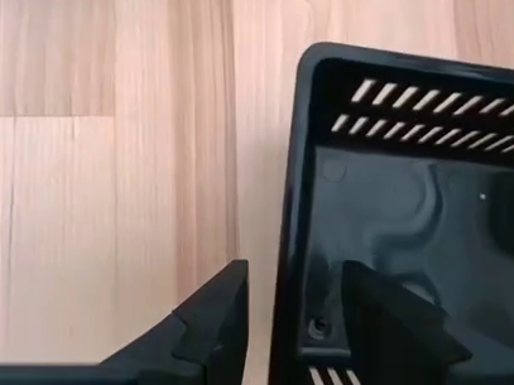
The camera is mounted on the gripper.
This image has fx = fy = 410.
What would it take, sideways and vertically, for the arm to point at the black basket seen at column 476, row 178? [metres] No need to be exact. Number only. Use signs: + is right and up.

[0.08, 0.01]

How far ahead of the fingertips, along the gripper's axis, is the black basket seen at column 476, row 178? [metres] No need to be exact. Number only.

0.06

